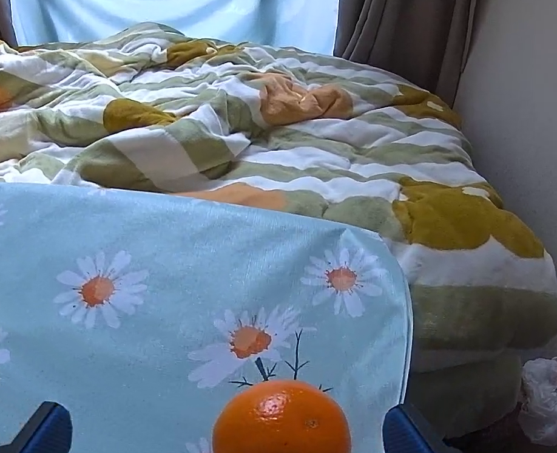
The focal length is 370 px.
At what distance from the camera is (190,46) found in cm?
104.3

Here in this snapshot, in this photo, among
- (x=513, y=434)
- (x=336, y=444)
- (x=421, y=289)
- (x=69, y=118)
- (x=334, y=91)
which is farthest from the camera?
(x=334, y=91)

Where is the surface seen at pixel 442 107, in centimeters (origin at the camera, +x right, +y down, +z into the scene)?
(47.0, -35.4, 95.9)

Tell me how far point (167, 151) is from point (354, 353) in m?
0.443

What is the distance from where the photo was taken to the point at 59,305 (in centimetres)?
20.1

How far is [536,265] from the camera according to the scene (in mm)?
398

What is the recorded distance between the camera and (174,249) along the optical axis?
0.243 metres

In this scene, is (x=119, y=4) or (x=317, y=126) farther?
(x=119, y=4)

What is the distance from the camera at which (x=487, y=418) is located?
0.490m

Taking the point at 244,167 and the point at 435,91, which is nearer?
the point at 244,167

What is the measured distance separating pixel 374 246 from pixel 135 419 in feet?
0.646

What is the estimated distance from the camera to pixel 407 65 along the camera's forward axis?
1.234 metres

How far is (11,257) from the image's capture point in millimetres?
223

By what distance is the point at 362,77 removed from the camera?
102.7 cm

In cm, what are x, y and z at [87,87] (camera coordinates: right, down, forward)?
(-43.8, -35.8, 77.4)

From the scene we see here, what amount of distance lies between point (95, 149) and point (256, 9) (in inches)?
43.68

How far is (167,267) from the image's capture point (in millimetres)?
232

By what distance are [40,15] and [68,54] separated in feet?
2.497

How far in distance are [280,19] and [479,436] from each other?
1.466m

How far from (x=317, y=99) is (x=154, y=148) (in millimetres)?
435

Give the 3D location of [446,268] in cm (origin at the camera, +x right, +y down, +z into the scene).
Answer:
(20.4, 4.2, 41.9)

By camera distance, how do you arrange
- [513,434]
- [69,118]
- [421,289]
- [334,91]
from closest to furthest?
1. [421,289]
2. [513,434]
3. [69,118]
4. [334,91]

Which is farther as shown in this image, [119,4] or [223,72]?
[119,4]
